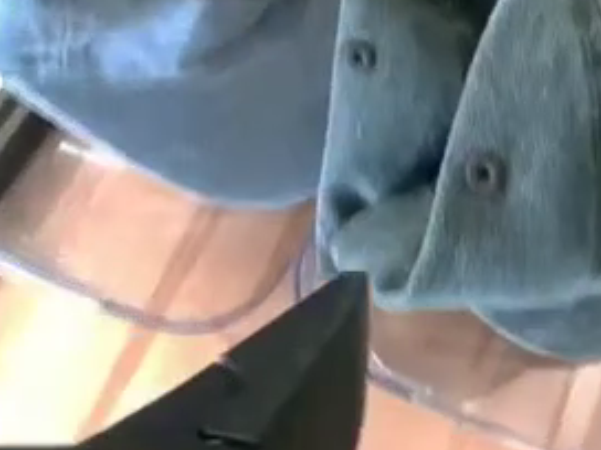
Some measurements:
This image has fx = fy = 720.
- measured depth of the surface at (x=434, y=54): 171 millimeters
- the surface at (x=62, y=283) distance from the surface at (x=407, y=170): 220 millimeters
- depth of the surface at (x=290, y=252): 339 millimeters
- measured depth of the surface at (x=69, y=206): 362 millimeters
- measured depth of the surface at (x=407, y=170): 178 millimeters
- range to the surface at (x=394, y=331): 320 millimeters
- camera depth of the surface at (x=62, y=283): 350 millimeters
